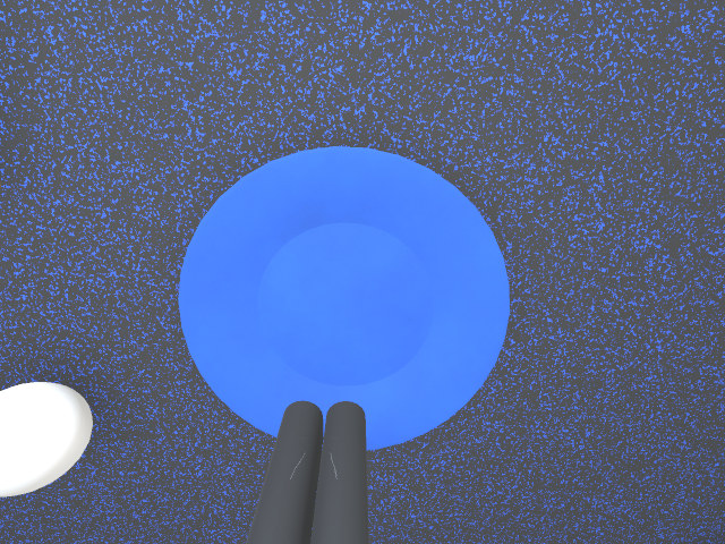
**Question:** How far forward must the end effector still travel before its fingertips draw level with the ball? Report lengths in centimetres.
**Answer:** roughly 7.5 cm

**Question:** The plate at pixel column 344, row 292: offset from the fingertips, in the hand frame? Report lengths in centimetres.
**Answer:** 0.3 cm to the right, 0.3 cm up and 12.0 cm forward

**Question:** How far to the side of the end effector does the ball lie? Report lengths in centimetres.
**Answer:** 17.7 cm to the left

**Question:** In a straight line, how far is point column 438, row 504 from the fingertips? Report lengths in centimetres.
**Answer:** roughly 23.6 cm

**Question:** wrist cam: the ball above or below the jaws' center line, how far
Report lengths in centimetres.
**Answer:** 6.8 cm down

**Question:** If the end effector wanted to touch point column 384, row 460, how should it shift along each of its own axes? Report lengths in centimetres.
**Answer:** 3.2 cm to the right, 13.9 cm down and 12.4 cm forward

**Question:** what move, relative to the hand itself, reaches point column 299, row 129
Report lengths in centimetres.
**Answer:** 2.2 cm to the left, 10.3 cm up and 12.3 cm forward

